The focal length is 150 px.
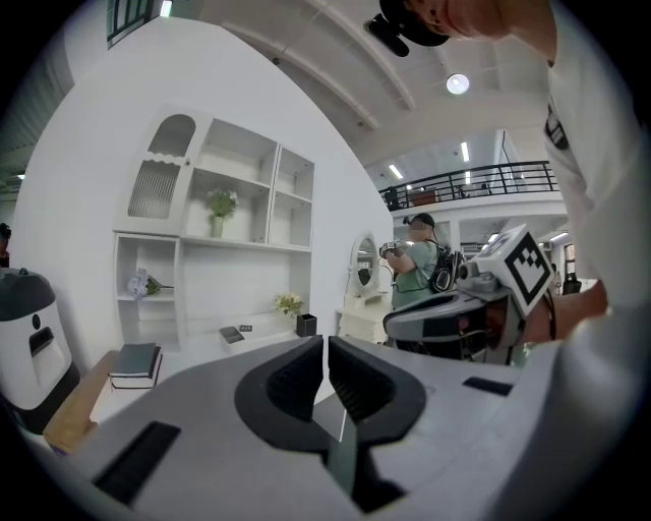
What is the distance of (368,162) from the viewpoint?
4.717 m

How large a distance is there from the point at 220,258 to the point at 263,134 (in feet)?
2.585

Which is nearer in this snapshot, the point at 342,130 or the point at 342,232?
the point at 342,232

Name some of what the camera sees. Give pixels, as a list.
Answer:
- notebook (134, 362)

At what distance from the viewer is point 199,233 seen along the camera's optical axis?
71.2cm

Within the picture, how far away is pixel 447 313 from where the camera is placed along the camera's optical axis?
11.9 centimetres

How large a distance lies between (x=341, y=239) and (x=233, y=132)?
126.3 cm

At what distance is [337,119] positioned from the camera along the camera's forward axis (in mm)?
3874

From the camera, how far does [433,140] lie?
338.1 centimetres

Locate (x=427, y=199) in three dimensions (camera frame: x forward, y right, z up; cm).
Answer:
(397.1, 306.2, 184.3)

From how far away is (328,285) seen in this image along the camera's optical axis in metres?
1.435

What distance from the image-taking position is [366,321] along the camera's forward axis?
4.090 feet

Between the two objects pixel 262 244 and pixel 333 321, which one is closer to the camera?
pixel 262 244

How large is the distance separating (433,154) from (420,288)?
5.344m

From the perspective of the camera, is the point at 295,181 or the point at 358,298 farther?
the point at 358,298

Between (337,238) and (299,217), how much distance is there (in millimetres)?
563

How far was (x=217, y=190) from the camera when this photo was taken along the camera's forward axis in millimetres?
669

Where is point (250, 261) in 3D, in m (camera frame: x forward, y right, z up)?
(0.940, -0.493, -0.001)
